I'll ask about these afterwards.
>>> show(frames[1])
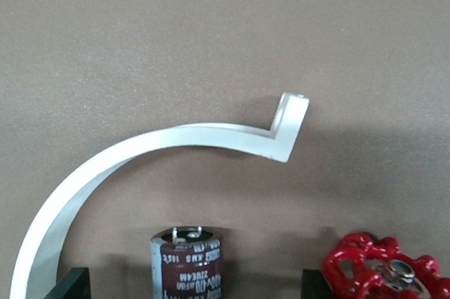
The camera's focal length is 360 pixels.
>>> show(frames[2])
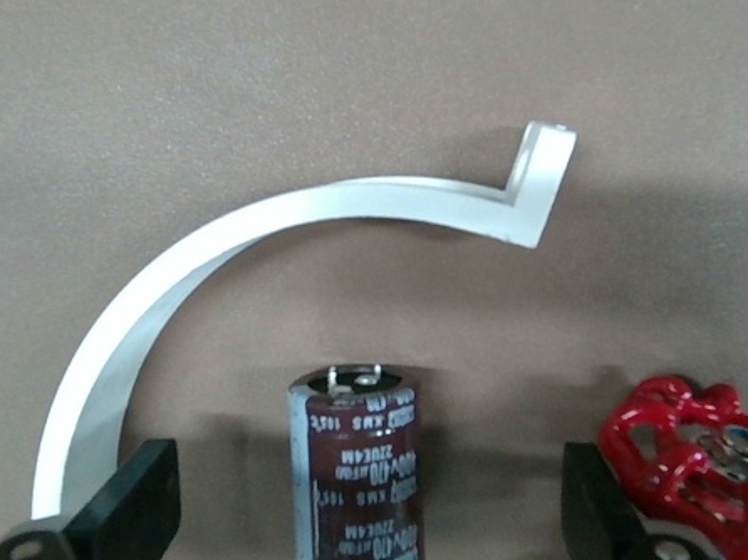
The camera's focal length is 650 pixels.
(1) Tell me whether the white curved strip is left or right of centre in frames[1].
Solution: left
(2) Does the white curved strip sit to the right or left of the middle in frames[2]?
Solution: left
